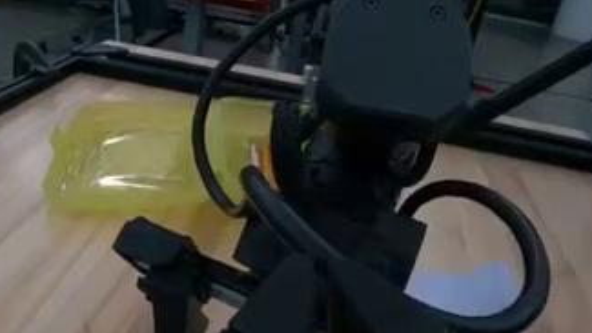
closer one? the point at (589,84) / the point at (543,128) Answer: the point at (543,128)
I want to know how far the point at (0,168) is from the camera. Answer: 51.6 cm
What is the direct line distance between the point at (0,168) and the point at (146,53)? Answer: 37.8 cm
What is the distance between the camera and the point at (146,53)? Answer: 85.3 cm
